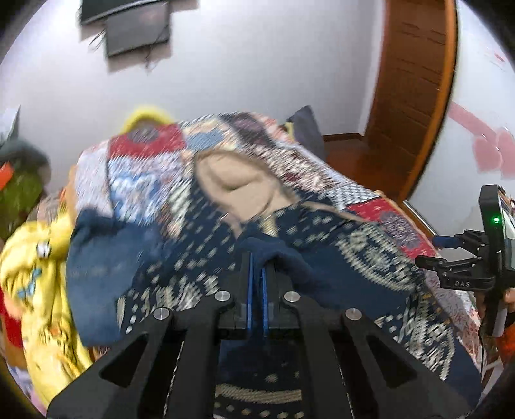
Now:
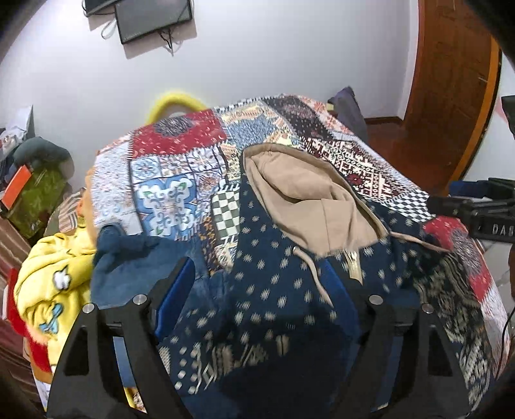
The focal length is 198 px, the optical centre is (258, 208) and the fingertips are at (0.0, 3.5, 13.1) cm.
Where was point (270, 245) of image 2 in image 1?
[208, 215]
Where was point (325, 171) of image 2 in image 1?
[259, 166]
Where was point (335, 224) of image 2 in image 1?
[258, 198]
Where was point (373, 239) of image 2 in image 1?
[286, 206]
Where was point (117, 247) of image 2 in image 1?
[93, 222]
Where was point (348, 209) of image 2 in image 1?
[269, 188]
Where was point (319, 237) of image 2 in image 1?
[244, 208]
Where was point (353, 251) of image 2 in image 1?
[269, 214]
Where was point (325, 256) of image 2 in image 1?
[248, 219]
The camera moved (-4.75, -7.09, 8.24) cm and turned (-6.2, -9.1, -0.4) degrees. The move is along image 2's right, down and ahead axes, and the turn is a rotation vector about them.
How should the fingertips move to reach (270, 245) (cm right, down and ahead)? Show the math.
In image 1: (208, 215)
Lens distortion: small
With the camera's turn undone = (208, 215) rotated by (6.2, 9.1, 0.4) degrees = (240, 193)
Shift in y = 193 − 245 = -52 px
Pixels from centre = 193 − 208 = -15 px
Depth = (focal length × move down − pixels from centre × move ahead) / shift = (198 × (-7.09) − (-15) × 8.24) / (-52) = (-1403.82 − (-123.6)) / (-52) = -1280.22 / (-52) = 24.6 cm
Right of the camera = (x − centre x) × depth / focal length = (270 − 258) × 24.6 / 198 = 1.5 cm
Down from the camera = (y − centre y) × depth / focal length = (245 − 208) × 24.6 / 198 = 4.6 cm
From the fingertips = (right, down, depth) − fingertips = (1.5, 4.6, 24.6) − (0.0, 3.5, 13.1) = (1.5, 1.1, 11.5) cm
Would closing now pinch that exact spot? no
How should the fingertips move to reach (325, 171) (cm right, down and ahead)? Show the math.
In image 1: (259, 166)
Lens distortion: too large to triangulate
Estimated depth ≈ 32.8 cm
Right of the camera ≈ 11.8 cm
Down from the camera ≈ -6.3 cm
From the fingertips = (right, down, depth) − fingertips = (11.8, -6.3, 32.8) − (0.0, 3.5, 13.1) = (11.8, -9.8, 19.7) cm
Would closing now pinch that exact spot? no
